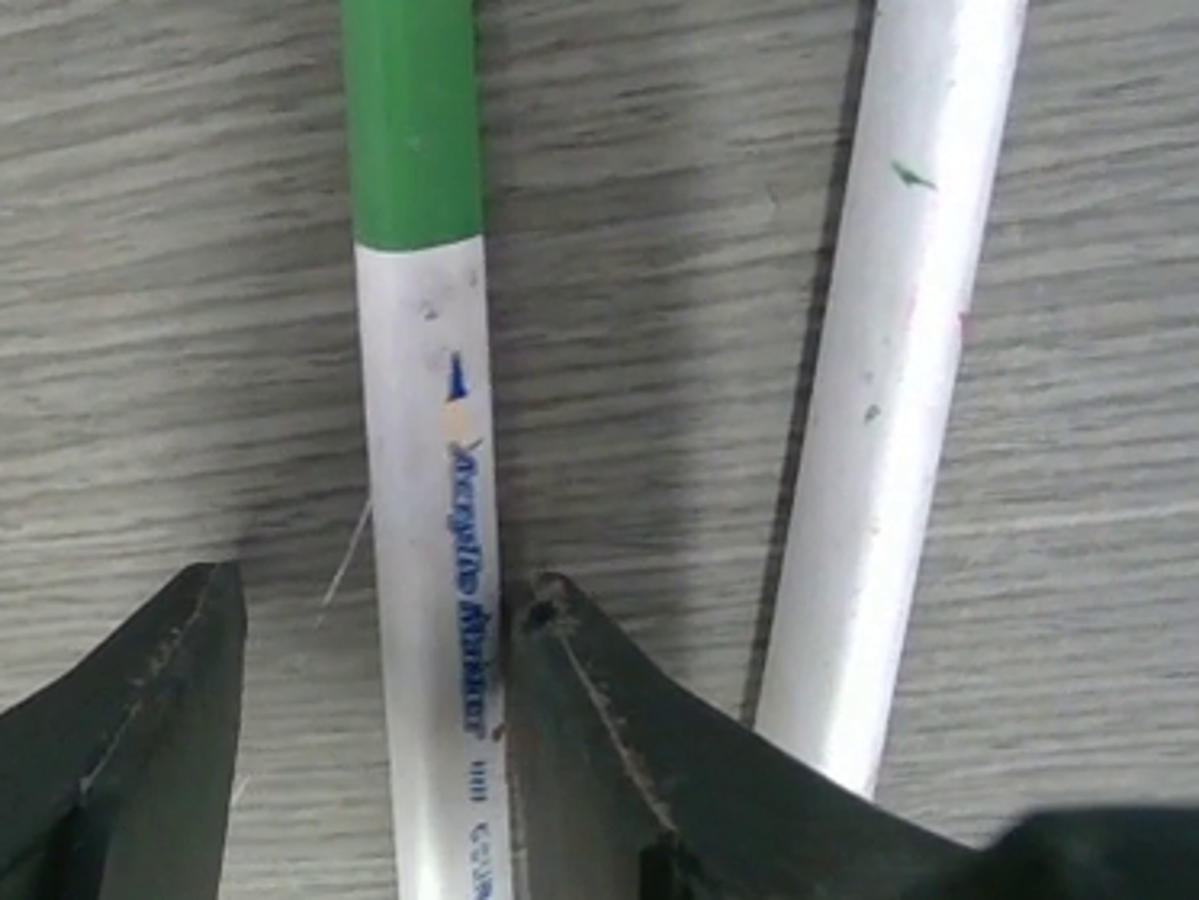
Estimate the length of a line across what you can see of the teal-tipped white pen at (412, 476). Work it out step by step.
True size ≈ 1.2 cm
Endpoints: (371, 479), (490, 473)
Size in the image = sqrt((490 - 371)^2 + (479 - 473)^2) = 119 px
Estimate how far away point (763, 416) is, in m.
0.141
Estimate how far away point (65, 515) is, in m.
0.155
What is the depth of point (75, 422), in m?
0.151
